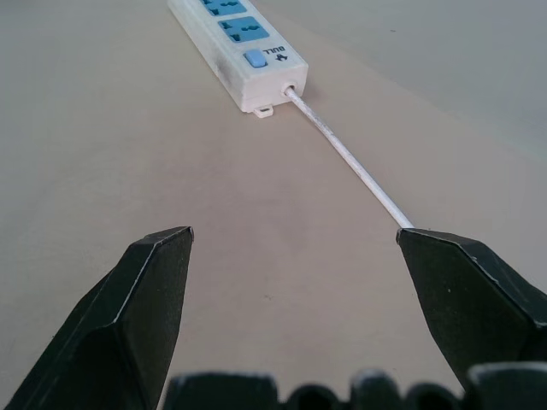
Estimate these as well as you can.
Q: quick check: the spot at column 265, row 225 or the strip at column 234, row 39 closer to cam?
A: spot at column 265, row 225
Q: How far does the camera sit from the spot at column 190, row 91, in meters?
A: 0.294
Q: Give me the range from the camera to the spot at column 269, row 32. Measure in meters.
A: 0.283
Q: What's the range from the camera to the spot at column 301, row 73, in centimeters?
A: 26.9
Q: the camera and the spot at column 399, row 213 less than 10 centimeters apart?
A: No
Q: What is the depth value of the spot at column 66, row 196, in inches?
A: 8.9
